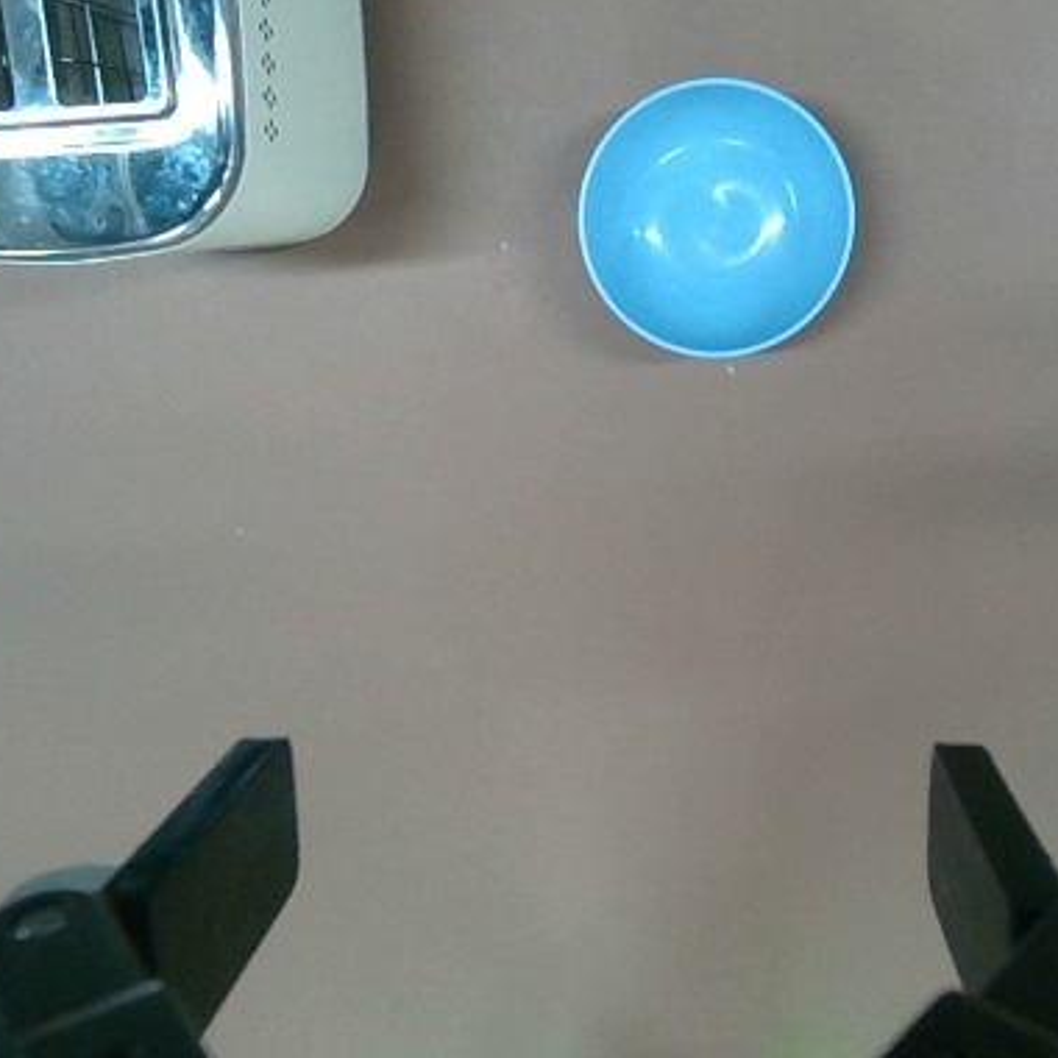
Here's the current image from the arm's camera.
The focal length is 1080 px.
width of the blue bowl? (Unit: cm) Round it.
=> I'd say 14 centimeters.
